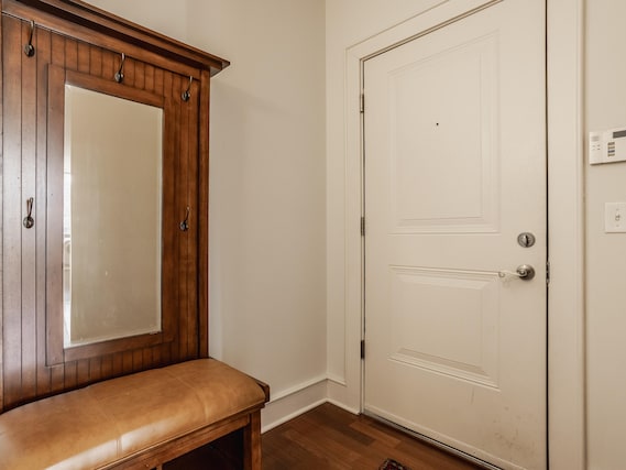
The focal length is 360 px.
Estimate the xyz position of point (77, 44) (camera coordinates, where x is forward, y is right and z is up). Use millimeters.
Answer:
(1194, -798, 645)

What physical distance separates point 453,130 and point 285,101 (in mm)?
908

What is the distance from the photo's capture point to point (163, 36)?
1317 mm

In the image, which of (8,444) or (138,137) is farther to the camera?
(138,137)

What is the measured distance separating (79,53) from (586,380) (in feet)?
7.16

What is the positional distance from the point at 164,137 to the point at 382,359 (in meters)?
1.57

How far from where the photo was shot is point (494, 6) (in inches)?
62.1

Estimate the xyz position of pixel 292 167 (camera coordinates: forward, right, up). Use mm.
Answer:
(2030, -120, 383)

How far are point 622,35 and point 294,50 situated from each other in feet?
4.82

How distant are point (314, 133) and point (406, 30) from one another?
0.72m

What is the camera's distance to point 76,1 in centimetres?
111

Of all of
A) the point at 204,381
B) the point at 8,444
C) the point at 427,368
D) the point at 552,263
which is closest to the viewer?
the point at 8,444

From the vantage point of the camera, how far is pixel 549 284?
1451 mm

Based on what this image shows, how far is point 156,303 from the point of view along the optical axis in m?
1.38

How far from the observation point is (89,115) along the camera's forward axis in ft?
4.01

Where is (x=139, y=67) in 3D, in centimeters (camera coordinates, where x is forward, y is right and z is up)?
(133, -66, 63)

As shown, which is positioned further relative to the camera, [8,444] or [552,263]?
[552,263]

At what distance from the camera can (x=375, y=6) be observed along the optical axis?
1.98 metres

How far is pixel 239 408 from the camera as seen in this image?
116 cm

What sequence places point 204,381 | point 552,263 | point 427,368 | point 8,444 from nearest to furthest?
point 8,444 < point 204,381 < point 552,263 < point 427,368

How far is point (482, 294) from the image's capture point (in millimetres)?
1631

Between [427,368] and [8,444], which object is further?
[427,368]

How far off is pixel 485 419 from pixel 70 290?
1.77 meters
